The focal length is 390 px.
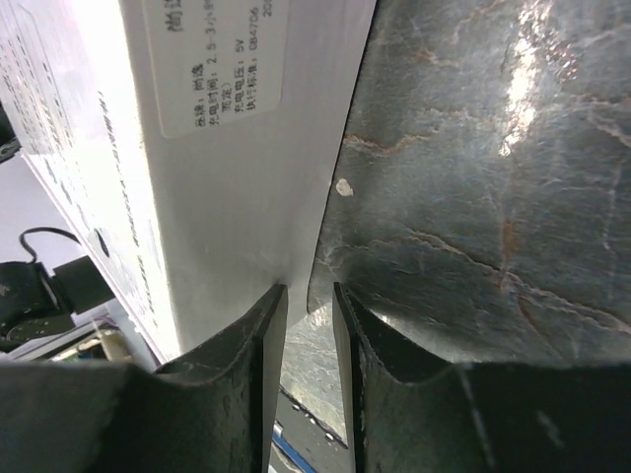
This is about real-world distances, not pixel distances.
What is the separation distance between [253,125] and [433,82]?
0.143 ft

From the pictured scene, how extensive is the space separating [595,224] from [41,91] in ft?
0.519

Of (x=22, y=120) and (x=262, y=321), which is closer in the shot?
(x=262, y=321)

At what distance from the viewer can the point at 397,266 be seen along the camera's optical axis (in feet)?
0.405

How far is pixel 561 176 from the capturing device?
0.256 ft

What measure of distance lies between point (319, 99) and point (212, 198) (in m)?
0.039

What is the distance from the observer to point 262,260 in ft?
0.421

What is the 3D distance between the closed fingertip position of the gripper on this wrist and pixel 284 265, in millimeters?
16

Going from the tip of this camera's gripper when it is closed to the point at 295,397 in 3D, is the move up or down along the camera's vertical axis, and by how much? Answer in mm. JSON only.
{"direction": "down", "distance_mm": 76}

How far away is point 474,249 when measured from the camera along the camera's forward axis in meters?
0.100

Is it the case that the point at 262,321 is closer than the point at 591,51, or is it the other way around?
the point at 591,51

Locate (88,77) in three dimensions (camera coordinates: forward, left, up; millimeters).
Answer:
(82, 49, 35)

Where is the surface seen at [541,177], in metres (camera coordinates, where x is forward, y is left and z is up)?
(0.081, -0.048, 0.013)

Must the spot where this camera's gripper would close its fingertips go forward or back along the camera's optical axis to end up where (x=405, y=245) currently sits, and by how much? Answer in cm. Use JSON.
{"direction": "back", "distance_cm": 3.2}

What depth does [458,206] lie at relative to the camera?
98 mm

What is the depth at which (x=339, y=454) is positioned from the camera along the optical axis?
219 millimetres

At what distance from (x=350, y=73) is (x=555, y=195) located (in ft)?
0.193

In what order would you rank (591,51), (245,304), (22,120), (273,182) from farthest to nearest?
1. (22,120)
2. (245,304)
3. (273,182)
4. (591,51)

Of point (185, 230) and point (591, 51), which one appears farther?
point (185, 230)

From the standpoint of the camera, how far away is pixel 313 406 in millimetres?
218

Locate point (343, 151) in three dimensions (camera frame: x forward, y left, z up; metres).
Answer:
(0.121, -0.009, 0.027)

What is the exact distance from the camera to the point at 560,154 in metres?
0.077

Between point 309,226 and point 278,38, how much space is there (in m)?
0.067

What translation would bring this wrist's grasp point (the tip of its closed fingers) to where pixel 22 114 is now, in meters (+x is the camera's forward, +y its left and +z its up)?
(0.027, 0.133, 0.077)

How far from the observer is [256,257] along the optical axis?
0.125m

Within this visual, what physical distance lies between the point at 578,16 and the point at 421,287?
0.077 m

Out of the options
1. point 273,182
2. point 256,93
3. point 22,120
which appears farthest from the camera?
point 22,120
